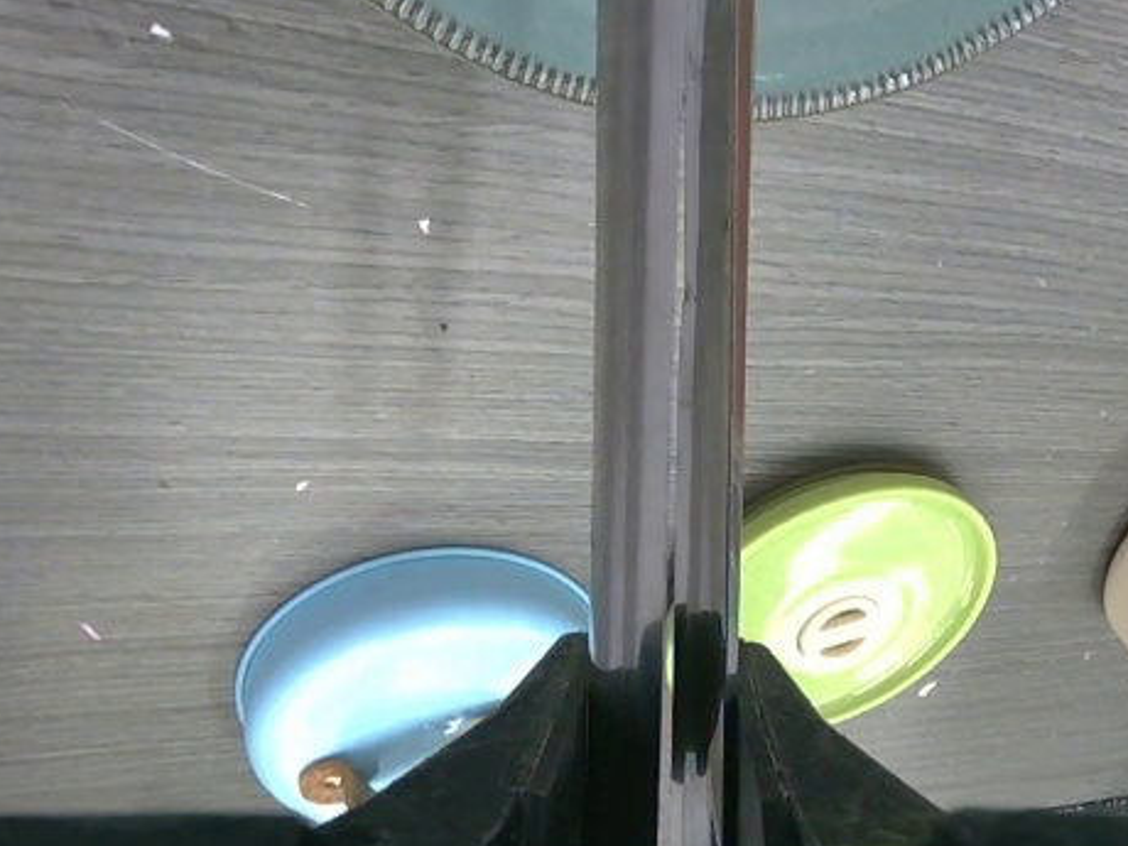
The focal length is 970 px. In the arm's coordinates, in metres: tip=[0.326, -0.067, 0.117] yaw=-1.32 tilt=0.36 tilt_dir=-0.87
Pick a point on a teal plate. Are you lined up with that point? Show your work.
Teal plate: pixel (854, 28)
Going straight down, the gripper lands at: (517, 334)
Gap right in the image: about 0.064 m
Gap up in the image: about 0.066 m
Image right, in the arm's axes = (cos(yaw), sin(yaw)) = (cos(-1.32), sin(-1.32)) = (0.248, -0.969)
Image up, in the arm's axes = (-sin(yaw), cos(yaw)) = (0.969, 0.248)
Move = gap right * image right + gap up * image up = 0.064 * (0.248, -0.969) + 0.066 * (0.969, 0.248) = (0.080, -0.046) m
Target = tip + move = (0.326, -0.067) + (0.080, -0.046) = (0.406, -0.113) m
Length of the move = sqrt(0.080^2 + (-0.046)^2) = 0.092 m
Lined up (within 0.02 m)? 0.092 >= 0.02, so no
